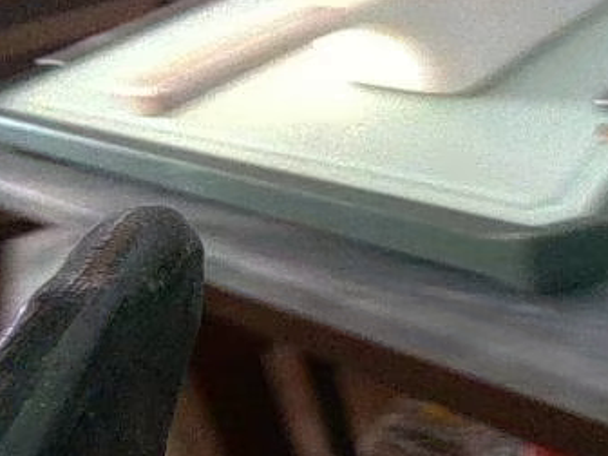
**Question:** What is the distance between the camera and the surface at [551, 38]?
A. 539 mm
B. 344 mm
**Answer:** B. 344 mm

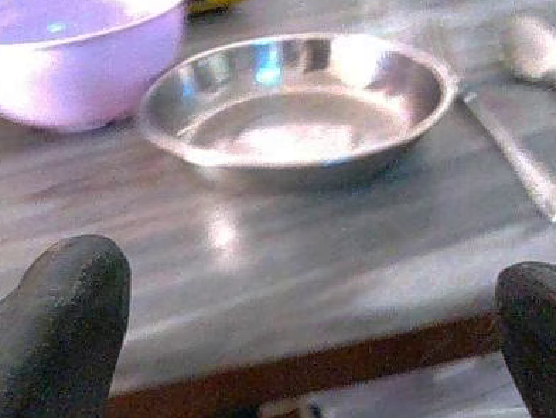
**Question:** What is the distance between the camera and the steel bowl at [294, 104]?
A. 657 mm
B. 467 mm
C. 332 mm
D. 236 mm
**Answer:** C. 332 mm

